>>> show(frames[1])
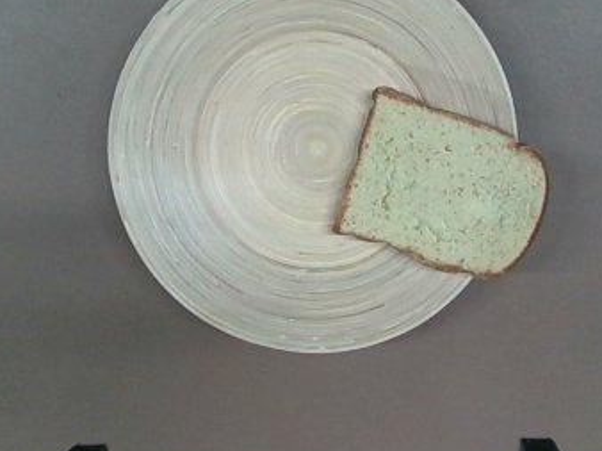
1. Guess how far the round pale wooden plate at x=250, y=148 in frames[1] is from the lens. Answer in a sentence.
It's roughly 540 millimetres from the lens.
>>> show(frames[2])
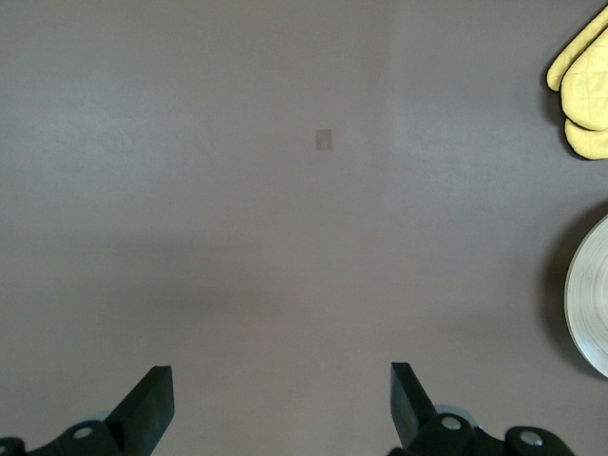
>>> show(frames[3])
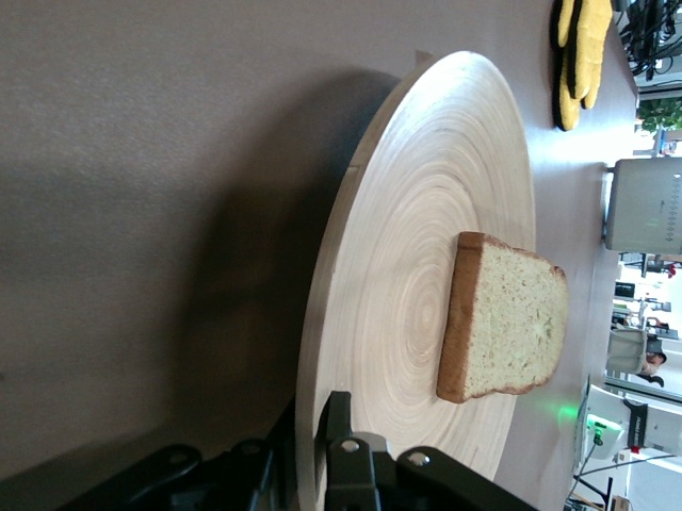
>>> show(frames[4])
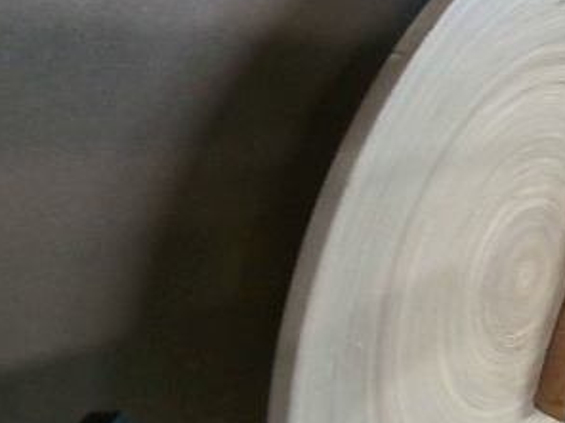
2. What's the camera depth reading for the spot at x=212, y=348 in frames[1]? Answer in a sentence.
It's about 584 millimetres away.
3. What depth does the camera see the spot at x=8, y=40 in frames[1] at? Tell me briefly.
Around 543 millimetres.
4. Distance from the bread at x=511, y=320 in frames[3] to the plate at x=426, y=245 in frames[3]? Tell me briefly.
~107 millimetres
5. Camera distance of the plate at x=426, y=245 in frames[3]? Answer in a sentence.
The plate at x=426, y=245 in frames[3] sits about 249 millimetres away.
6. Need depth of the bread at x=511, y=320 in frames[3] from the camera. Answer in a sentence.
It's 304 millimetres away.
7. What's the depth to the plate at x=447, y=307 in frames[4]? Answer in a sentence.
It's about 268 millimetres away.
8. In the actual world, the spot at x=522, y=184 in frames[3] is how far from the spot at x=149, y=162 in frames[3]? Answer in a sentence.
That's roughly 273 millimetres.
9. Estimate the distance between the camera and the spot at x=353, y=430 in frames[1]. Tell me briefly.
About 586 millimetres.
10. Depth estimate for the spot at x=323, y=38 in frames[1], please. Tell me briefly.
513 millimetres.
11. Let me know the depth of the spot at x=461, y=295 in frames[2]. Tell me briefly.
Maybe 565 millimetres.
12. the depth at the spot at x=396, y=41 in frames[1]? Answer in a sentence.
It's 502 millimetres away.
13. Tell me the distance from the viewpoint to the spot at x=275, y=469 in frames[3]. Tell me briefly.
Roughly 116 millimetres.
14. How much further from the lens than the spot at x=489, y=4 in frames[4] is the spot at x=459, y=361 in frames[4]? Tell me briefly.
Roughly 68 millimetres.
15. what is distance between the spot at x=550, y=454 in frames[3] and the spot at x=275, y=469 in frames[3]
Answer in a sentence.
My estimate is 893 millimetres.
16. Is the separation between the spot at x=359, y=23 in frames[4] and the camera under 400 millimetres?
yes
